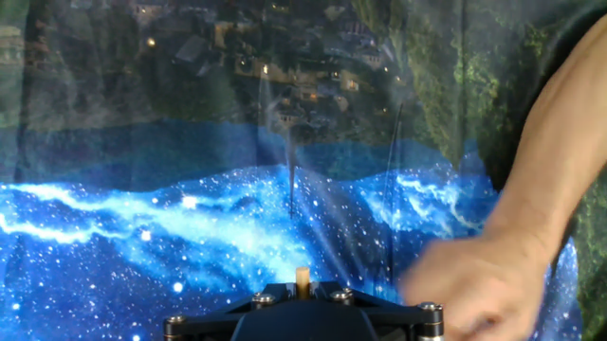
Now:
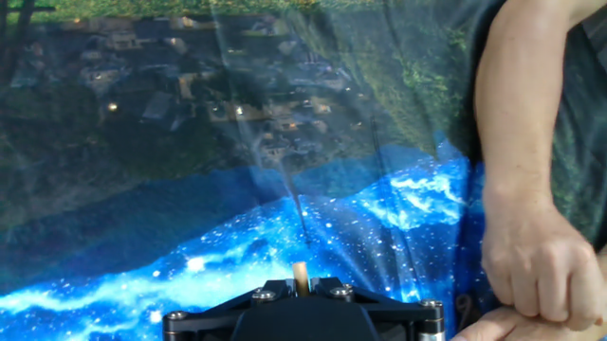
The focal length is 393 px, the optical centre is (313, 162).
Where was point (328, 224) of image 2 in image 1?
[315, 202]
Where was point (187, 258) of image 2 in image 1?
[183, 194]
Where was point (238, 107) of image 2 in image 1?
[265, 65]
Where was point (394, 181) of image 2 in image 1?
[400, 178]
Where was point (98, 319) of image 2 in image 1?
[100, 224]
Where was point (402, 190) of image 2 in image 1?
[406, 190]
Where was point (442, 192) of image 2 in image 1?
[447, 205]
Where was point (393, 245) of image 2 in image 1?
[376, 240]
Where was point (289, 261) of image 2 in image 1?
[271, 224]
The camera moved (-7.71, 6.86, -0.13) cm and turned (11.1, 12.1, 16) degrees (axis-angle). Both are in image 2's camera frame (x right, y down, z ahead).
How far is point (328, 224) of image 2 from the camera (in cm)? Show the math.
Match in image 1: (315, 202)
Lens distortion: small
With the camera's turn undone = (315, 202) rotated by (-11.1, -12.1, -16) degrees = (253, 292)
Disparity in x = 253 - 328 = -75 px
Pixels from centre = 253 - 313 = -60 px
Depth = (focal length × move right - pixels from centre × move ahead) / disparity = (393 × (-7.71) - (-60) × (-0.13)) / (-75) = (-3030.03 - 7.8) / (-75) = -3037.83 / (-75) = 40.5 cm
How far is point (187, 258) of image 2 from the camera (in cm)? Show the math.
Match in image 1: (183, 194)
Lens distortion: small
With the camera's turn undone = (183, 194) rotated by (-11.1, -12.1, -16) degrees = (102, 333)
Disparity in x = 102 - 187 = -85 px
Pixels from centre = 102 - 313 = -211 px
Depth = (focal length × move right - pixels from centre × move ahead) / disparity = (393 × (-7.71) - (-211) × (-0.13)) / (-85) = (-3030.03 - 27.43) / (-85) = -3057.46 / (-85) = 36.0 cm
